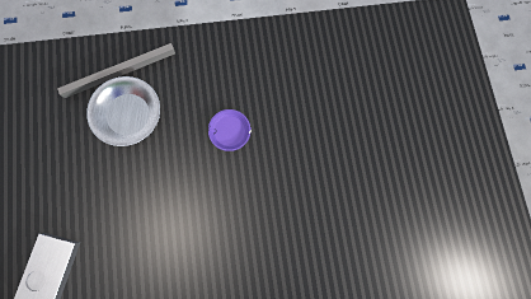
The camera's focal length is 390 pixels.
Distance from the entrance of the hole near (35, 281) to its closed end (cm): 0.4 centimeters
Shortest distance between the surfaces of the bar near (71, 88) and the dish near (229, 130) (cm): 9.9 centimeters
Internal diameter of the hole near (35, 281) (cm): 2.1 centimeters
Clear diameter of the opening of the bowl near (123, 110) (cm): 8.3 centimeters
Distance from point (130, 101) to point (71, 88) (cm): 7.0 centimeters
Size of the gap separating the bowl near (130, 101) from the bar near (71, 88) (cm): 1.1 centimeters
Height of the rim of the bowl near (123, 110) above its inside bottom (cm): 1.8 centimeters
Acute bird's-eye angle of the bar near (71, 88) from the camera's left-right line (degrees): 25 degrees
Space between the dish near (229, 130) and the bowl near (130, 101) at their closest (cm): 5.9 centimeters
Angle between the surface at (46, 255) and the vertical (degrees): 90 degrees
